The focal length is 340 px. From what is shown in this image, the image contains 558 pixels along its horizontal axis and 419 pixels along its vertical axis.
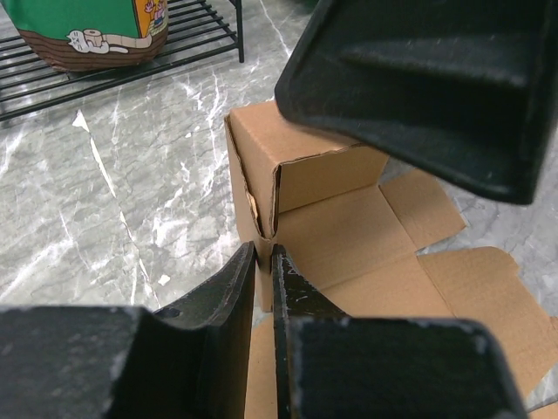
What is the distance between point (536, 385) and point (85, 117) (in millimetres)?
362

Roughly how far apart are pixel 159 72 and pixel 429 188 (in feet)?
0.820

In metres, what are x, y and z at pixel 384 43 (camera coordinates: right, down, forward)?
(0.024, -0.038, 0.077)

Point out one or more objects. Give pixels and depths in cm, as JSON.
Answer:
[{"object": "raised wall", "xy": [261, 218], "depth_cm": 12.9}]

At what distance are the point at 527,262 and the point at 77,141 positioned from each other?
343mm

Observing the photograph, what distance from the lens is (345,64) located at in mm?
87

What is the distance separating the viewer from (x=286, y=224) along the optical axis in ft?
0.767

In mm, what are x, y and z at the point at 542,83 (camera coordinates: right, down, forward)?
(46, -22, 58)

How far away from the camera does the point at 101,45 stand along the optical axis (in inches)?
10.51

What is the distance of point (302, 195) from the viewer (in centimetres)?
23.2

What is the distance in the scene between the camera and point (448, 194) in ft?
0.853

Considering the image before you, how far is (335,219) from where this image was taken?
23.9 centimetres

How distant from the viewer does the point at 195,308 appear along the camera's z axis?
0.079 m

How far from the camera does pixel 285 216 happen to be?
237 mm

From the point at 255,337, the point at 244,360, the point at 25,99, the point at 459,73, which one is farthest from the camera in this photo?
the point at 25,99

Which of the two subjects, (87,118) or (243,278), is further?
(87,118)

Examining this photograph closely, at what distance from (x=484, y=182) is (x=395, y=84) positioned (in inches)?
1.18

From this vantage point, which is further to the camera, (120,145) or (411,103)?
(120,145)
